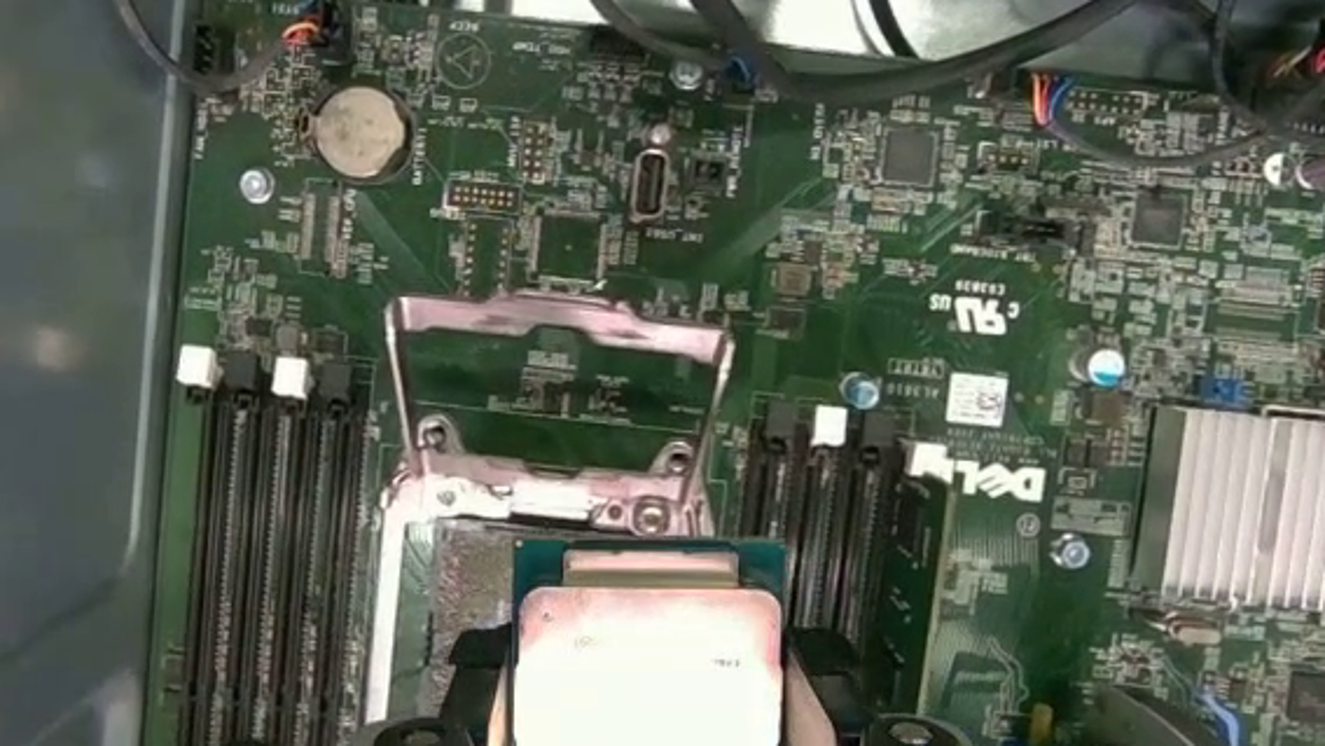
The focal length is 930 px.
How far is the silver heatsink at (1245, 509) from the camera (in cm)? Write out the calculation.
True size: about 4.1 cm
Edge pixels: (1238, 602), (1253, 417)
Apparent size = sqrt((1253 - 1238)^2 + (602 - 417)^2) = 186 px
Depth = focal length * true size / apparent size = 930 * 4.1 / 186 = 20.5 cm
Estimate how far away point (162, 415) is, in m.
0.213
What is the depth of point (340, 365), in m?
0.196
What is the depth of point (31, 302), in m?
0.163
